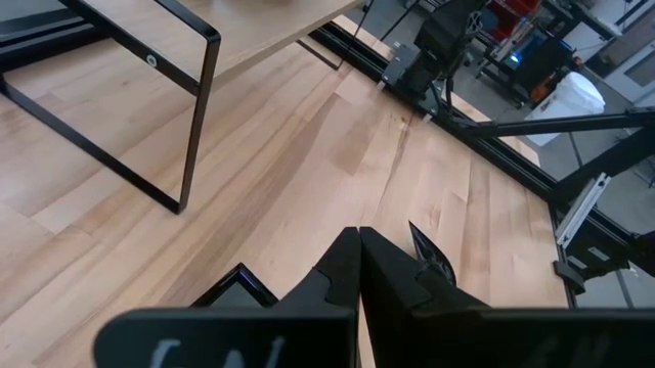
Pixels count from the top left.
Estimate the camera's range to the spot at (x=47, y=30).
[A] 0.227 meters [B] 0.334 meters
[B] 0.334 meters

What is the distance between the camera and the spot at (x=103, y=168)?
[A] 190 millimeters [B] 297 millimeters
[B] 297 millimeters

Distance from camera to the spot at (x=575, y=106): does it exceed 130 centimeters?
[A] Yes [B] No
[A] Yes

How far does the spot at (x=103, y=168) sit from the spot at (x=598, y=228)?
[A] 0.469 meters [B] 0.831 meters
[B] 0.831 meters

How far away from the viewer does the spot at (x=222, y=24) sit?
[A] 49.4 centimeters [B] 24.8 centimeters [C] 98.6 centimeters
[B] 24.8 centimeters

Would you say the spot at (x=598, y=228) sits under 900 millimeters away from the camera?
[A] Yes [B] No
[A] Yes

